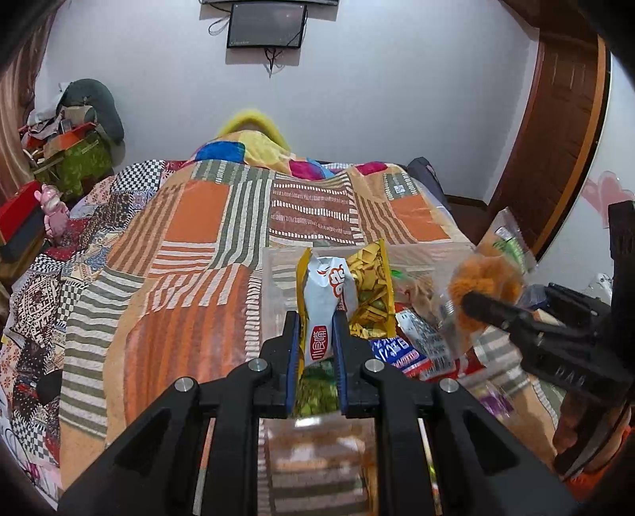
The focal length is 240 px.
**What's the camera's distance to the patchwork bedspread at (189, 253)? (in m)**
The camera is 0.410 meters from the patchwork bedspread at (189, 253).

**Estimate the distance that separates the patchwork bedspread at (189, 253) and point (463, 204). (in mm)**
That's roughly 2273 millimeters.

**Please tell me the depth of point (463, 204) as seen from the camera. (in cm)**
That's 195.7 centimeters.

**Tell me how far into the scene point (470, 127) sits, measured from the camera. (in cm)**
Estimated at 143.4 centimeters.

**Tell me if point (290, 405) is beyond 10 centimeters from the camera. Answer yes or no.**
No

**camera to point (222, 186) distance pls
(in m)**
I'd estimate 0.530 meters.

